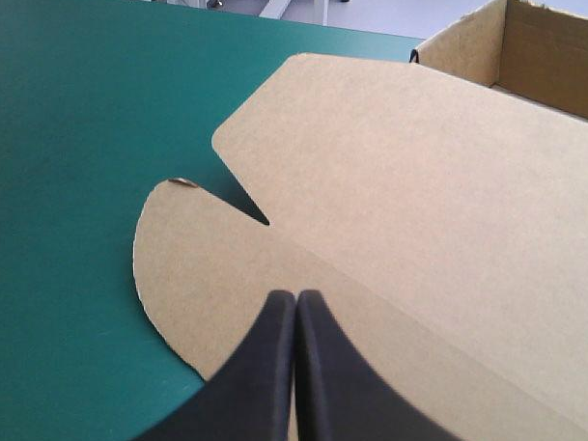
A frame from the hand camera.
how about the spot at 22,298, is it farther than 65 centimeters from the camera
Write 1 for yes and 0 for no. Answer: 0
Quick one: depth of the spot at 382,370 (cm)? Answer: 25.9 centimeters.
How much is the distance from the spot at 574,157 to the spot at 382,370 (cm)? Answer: 18.1 centimeters.
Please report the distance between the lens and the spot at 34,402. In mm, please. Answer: 271 millimeters.
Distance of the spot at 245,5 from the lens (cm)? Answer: 255.0 centimeters.
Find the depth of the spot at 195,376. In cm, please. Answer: 28.6 centimeters.
